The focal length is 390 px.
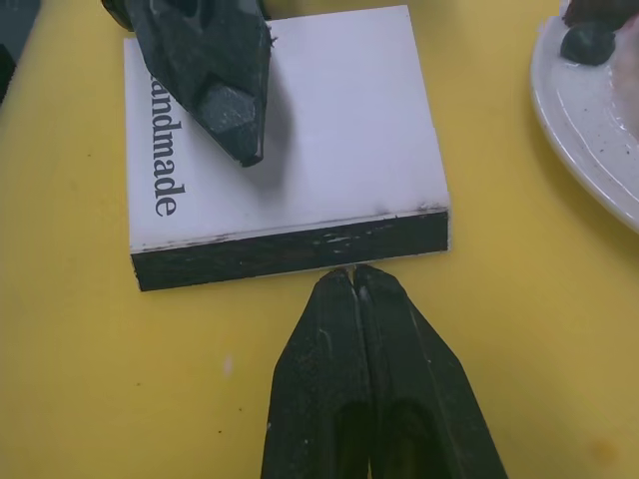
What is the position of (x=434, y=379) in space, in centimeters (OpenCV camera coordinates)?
(1.9, 2.3, 6.3)

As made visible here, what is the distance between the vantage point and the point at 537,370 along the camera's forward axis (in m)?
0.094

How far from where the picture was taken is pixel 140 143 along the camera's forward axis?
11.1 centimetres

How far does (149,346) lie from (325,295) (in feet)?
0.165

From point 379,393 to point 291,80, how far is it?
9.0 centimetres

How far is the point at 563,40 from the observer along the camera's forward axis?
0.399ft

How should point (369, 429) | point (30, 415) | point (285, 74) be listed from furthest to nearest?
point (285, 74) → point (30, 415) → point (369, 429)

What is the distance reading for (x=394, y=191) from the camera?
0.344 ft

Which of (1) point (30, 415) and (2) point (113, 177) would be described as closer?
(1) point (30, 415)

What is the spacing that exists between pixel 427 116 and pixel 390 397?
8.2cm

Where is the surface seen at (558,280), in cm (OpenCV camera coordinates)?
(6.3, 1.1, 10.3)

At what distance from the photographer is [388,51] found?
121 millimetres

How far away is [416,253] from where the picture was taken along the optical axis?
0.347 feet

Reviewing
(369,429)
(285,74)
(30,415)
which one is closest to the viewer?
(369,429)

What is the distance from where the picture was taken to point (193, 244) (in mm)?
101

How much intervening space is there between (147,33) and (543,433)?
5.06 inches

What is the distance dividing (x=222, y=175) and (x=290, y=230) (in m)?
0.024

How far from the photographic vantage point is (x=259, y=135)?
9.0 cm

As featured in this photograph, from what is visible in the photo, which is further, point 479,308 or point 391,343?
point 479,308

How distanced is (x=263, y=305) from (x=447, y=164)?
6.8 centimetres

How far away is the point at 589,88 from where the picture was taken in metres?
0.114

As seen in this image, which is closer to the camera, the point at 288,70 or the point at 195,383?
the point at 195,383

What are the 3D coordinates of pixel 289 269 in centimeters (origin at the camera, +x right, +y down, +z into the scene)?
(-0.8, 0.9, 10.5)
